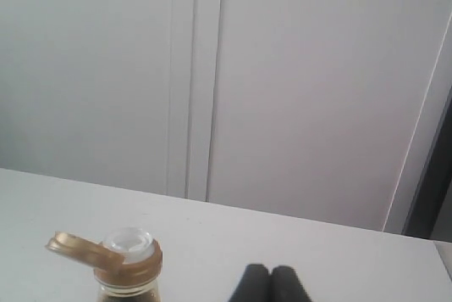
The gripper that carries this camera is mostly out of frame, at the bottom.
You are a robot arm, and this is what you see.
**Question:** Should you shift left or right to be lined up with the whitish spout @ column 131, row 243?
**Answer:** Left, judging by the image.

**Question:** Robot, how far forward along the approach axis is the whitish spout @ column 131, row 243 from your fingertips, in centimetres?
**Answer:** Around 13.2 cm forward.

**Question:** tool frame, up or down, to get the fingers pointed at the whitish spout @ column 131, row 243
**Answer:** Go down.

